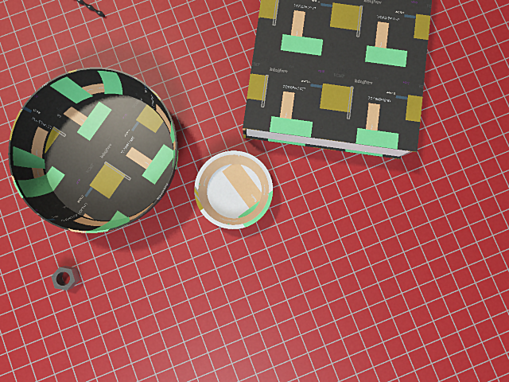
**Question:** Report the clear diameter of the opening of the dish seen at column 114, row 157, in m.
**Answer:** 0.117

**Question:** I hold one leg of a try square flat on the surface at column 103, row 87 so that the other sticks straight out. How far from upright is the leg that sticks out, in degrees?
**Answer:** 68

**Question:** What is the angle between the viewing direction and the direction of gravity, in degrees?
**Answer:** 5

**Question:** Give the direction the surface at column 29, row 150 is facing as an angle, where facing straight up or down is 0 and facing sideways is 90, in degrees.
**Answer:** 72

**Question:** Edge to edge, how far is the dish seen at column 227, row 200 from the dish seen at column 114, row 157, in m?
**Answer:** 0.016

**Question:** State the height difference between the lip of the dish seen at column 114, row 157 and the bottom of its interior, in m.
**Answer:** 0.029

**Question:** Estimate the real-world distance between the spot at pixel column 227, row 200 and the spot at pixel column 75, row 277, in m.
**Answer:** 0.129

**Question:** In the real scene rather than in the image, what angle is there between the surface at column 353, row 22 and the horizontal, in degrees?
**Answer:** 0

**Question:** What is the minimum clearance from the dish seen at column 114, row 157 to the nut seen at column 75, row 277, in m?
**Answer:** 0.035

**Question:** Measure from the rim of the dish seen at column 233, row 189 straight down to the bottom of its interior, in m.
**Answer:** 0.012

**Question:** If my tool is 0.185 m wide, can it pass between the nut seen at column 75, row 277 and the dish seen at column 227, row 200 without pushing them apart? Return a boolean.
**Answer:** False

